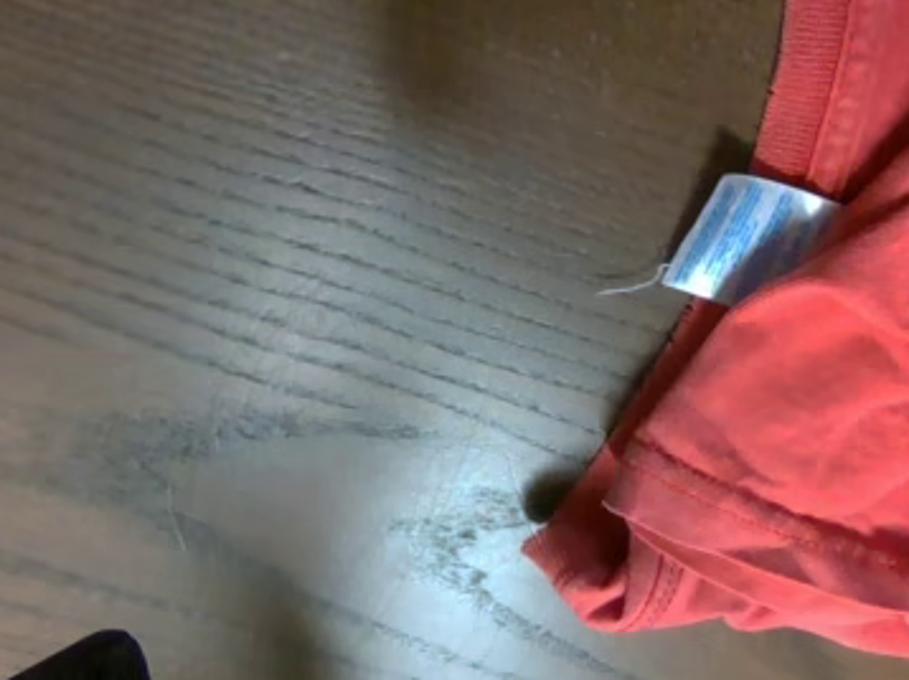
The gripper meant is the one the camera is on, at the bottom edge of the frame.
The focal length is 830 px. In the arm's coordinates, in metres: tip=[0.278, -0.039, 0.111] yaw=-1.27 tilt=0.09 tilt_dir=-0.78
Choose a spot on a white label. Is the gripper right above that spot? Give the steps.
White label: pixel (747, 237)
Spot straight below the gripper: (500, 317)
Offset right in the picture ≈ 0.059 m
Offset up in the picture ≈ 0.021 m
Picture right, in the arm's axes = (cos(yaw), sin(yaw)) = (cos(-1.27), sin(-1.27)) = (0.296, -0.955)
Picture up, in the arm's axes = (-sin(yaw), cos(yaw)) = (0.955, 0.296)
Move = offset right · picture right + offset up · picture up = 0.059 · (0.296, -0.955) + 0.021 · (0.955, 0.296) = (0.038, -0.050) m
Target = tip + move = (0.278, -0.039) + (0.038, -0.050) = (0.316, -0.089) m
Distance to move = √(0.038² + (-0.050)²) = 0.063 m
Lined up (within 0.02 m)? 0.063 ≥ 0.02, so no
